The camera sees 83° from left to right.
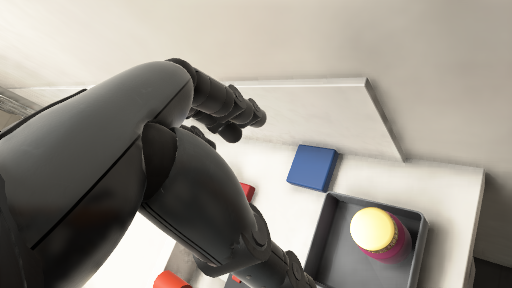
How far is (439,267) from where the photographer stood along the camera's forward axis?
384 millimetres

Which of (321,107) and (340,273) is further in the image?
(340,273)

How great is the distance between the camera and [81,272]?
0.062 metres

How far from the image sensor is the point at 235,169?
2.201ft

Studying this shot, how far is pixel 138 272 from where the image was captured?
66.2 cm

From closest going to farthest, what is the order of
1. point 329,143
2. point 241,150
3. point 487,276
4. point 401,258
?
point 401,258, point 329,143, point 241,150, point 487,276

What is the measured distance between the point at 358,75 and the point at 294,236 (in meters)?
0.317

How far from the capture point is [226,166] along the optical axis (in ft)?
0.323

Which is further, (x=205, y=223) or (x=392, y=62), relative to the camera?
(x=392, y=62)

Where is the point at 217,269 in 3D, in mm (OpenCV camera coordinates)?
(-14, 46, 106)

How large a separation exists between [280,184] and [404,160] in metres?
0.229

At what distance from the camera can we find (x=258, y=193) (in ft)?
1.981

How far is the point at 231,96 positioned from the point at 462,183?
1.311 feet

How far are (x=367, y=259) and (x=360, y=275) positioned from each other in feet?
0.083

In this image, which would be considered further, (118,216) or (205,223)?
(205,223)

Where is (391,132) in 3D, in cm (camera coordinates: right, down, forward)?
(18.4, -1.6, 39.5)

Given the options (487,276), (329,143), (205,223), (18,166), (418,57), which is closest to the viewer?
(18,166)

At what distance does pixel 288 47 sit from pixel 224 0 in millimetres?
81

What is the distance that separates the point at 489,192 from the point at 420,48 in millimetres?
365

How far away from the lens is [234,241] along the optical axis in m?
0.099

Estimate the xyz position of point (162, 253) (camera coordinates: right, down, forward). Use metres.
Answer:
(-0.184, 0.215, 0.573)

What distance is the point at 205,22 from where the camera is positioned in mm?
329

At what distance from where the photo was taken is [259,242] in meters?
0.105
